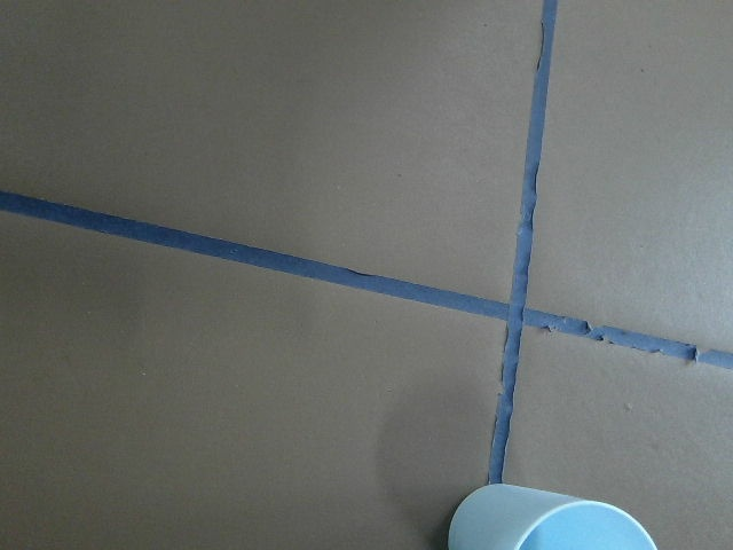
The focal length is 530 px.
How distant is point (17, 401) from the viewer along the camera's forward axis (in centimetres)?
25.5

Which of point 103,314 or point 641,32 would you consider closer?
point 103,314

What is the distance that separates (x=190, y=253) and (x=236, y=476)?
0.12m

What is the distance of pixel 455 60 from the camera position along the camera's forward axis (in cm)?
33.4

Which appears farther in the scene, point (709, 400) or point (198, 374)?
point (709, 400)

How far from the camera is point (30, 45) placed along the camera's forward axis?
0.28m

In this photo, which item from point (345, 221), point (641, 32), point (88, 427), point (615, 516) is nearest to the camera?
point (615, 516)

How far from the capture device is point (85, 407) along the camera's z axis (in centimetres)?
26.1

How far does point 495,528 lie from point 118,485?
0.18m

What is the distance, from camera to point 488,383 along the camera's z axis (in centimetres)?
30.7

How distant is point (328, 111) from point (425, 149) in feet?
0.20

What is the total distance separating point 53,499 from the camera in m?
0.25

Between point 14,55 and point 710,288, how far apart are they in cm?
43.6

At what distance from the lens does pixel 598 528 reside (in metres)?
0.25

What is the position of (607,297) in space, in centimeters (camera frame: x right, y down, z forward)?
(15.0, 1.2, 33.2)

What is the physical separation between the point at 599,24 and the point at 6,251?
386 millimetres

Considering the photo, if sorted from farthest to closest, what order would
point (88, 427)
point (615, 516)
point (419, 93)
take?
point (419, 93) → point (88, 427) → point (615, 516)

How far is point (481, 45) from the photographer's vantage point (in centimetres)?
34.0

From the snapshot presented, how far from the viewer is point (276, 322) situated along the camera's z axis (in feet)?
0.94

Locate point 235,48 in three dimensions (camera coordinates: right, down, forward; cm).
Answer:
(-7.5, -13.1, 30.5)

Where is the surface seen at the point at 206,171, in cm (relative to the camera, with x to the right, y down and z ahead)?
(-8.7, -5.8, 29.1)

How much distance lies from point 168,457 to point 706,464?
31.7 centimetres
